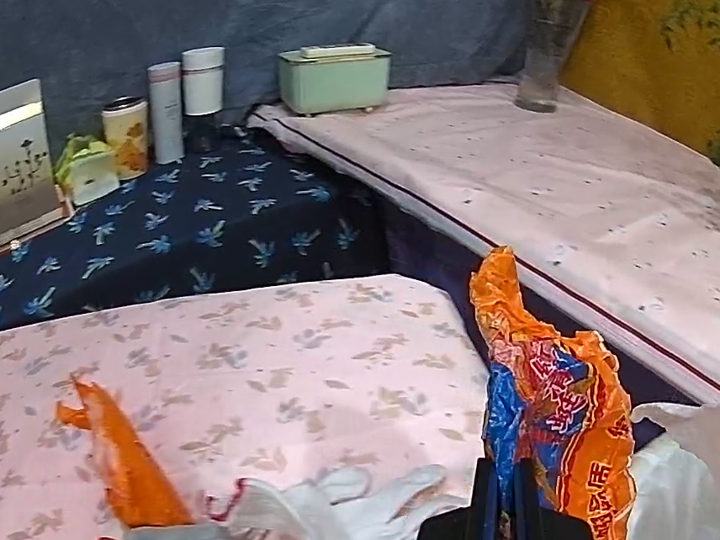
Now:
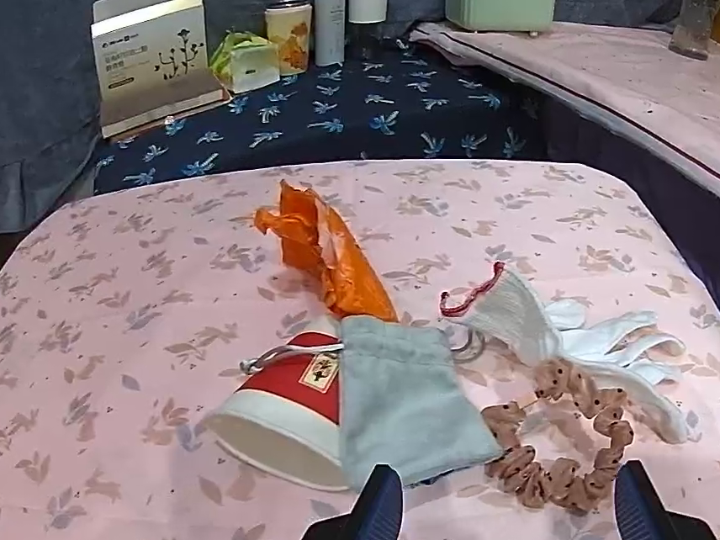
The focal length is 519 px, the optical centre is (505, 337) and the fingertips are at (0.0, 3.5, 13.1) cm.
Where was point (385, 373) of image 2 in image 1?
out of view
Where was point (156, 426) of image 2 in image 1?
out of view
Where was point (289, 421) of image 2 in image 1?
out of view
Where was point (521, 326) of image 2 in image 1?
[284, 521]
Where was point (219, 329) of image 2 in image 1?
[48, 515]
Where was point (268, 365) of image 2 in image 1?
out of view
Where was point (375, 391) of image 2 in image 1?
out of view
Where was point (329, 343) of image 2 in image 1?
out of view
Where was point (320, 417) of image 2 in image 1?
out of view
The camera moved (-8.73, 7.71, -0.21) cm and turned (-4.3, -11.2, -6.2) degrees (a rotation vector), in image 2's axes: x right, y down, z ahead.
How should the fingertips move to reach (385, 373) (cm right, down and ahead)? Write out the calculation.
Same point in image 1: out of view, so can't triangulate
Estimated depth ≈ 25.7 cm
Right of the camera ≈ -6.1 cm
Down from the camera ≈ 1.8 cm
Offset = (right, down, depth) − fingertips = (-6.1, 1.8, 25.7) − (0.0, 3.5, 13.1) = (-6.1, -1.7, 12.6) cm
If I closed now, would that point be between the fingertips? no
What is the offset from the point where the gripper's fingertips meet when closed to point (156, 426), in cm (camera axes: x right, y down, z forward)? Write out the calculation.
Same point in image 1: out of view, so can't triangulate
Estimated depth ≈ 24.9 cm
Right of the camera ≈ -20.4 cm
Down from the camera ≈ 5.2 cm
Offset = (right, down, depth) − fingertips = (-20.4, 5.2, 24.9) − (0.0, 3.5, 13.1) = (-20.4, 1.7, 11.8) cm
If I closed now, would that point be between the fingertips? no
